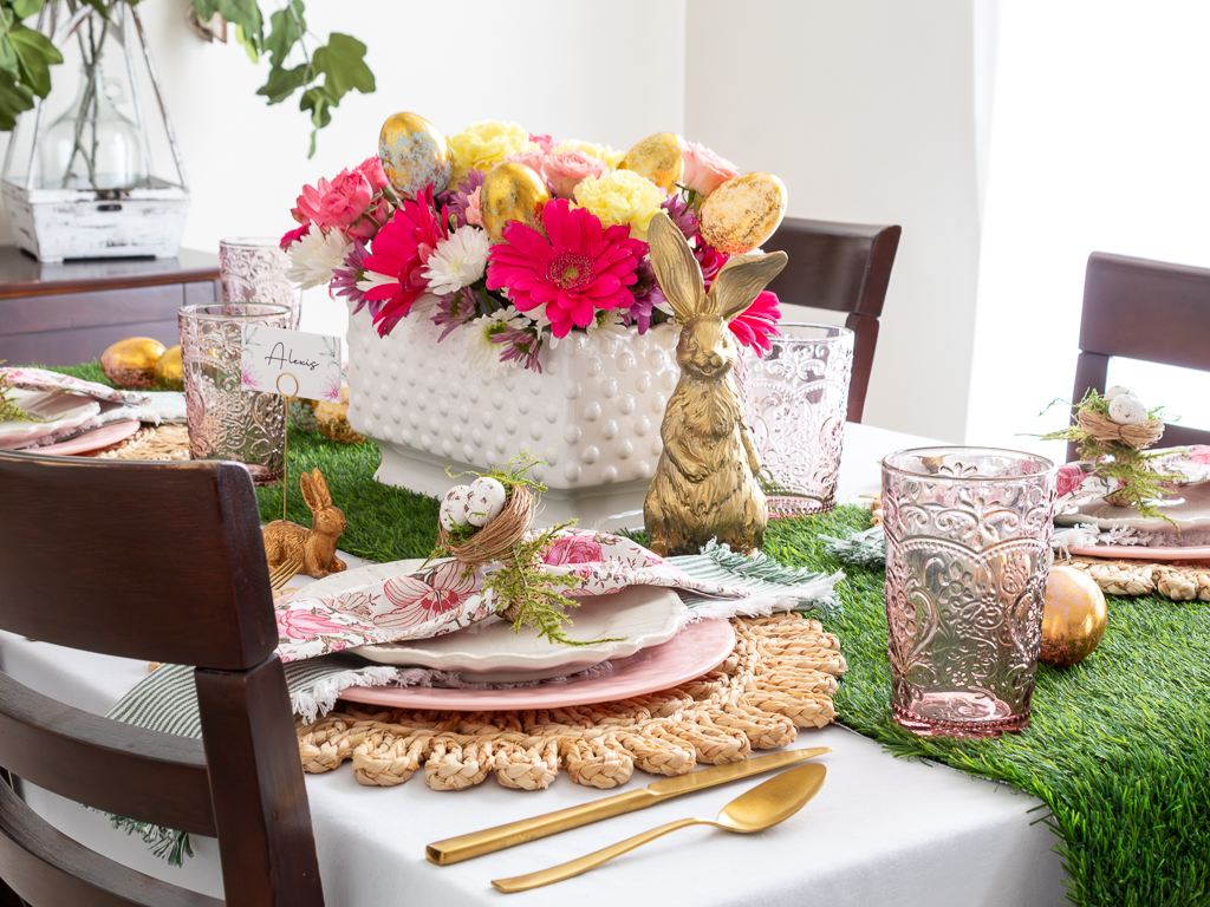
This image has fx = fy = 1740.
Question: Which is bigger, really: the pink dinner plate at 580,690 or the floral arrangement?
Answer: floral arrangement

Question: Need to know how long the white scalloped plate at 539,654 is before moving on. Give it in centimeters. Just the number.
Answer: 21.6

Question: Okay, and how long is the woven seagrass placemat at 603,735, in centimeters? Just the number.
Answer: 32.1

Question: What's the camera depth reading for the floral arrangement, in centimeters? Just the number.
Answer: 133.7

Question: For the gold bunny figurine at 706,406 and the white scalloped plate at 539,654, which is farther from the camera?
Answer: gold bunny figurine

